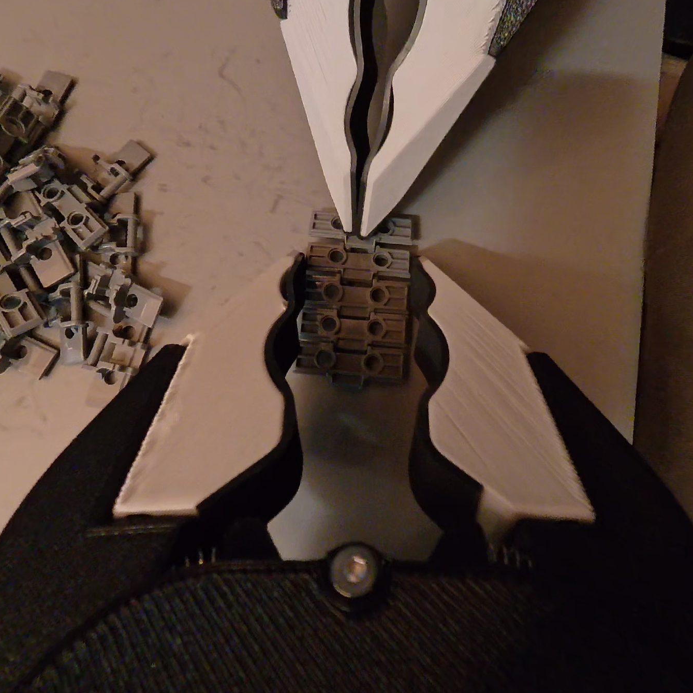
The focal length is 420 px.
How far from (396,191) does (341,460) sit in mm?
91

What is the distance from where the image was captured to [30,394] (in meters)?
0.151

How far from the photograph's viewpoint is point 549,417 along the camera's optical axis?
7.8 cm

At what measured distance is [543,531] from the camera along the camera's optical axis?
2.46 inches

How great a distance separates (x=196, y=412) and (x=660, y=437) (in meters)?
0.143

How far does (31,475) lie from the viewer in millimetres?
147

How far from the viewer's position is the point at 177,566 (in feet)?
0.199

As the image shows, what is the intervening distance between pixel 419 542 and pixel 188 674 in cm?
10.5

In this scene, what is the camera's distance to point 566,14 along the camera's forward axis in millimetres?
168

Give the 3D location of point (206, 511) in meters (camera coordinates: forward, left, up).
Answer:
(0.066, 0.021, -0.024)

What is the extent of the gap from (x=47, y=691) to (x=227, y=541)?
0.023m

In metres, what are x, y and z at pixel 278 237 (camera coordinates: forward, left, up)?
(0.157, 0.025, 0.043)

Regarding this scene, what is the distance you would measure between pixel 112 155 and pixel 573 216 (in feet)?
0.604

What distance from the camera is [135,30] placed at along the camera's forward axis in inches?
6.75

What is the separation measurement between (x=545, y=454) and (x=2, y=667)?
0.254 ft

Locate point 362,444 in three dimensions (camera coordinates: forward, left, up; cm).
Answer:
(14.6, -0.6, -3.2)

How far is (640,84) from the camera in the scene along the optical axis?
162mm

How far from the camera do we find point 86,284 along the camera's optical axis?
0.152 metres
